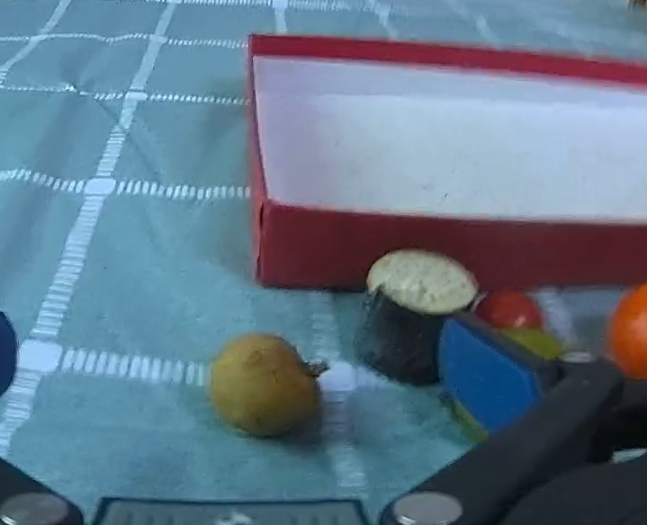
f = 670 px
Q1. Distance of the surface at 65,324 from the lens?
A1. Close to 20.5cm.

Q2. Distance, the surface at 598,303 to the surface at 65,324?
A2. It's about 19.4cm.

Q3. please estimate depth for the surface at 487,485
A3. Looks like 7.2cm.

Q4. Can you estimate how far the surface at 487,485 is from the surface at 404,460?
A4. The distance is about 10.9cm.

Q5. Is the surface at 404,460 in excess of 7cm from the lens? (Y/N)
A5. Y

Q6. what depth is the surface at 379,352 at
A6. Roughly 20.3cm from the viewpoint.

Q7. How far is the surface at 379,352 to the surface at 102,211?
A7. 13.0cm

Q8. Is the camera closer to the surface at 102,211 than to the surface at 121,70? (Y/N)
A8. Y

